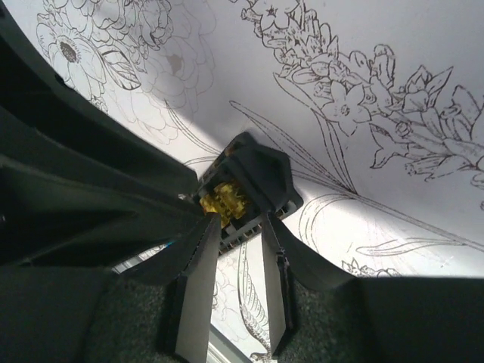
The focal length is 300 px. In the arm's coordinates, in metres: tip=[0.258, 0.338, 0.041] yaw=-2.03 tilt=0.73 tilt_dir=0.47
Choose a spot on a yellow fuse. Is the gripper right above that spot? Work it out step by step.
Yellow fuse: at (209, 203)
Going straight down, the gripper lands at: (243, 211)
Error right in the picture ≈ -0.019 m
Error up in the picture ≈ 0.002 m
Picture right, in the arm's axes = (cos(yaw), sin(yaw)) = (cos(-2.03), sin(-2.03)) = (-0.443, -0.896)
Picture up, in the arm's axes = (-sin(yaw), cos(yaw)) = (0.896, -0.443)
Move = error right · picture right + error up · picture up = -0.019 · (-0.443, -0.896) + 0.002 · (0.896, -0.443) = (0.010, 0.016) m
Goal = tip + move = (0.258, 0.338) + (0.010, 0.016) = (0.268, 0.354) m
Distance to move = √(0.010² + 0.016²) = 0.019 m
Lined up (within 0.02 m)? 0.019 < 0.02, so yes
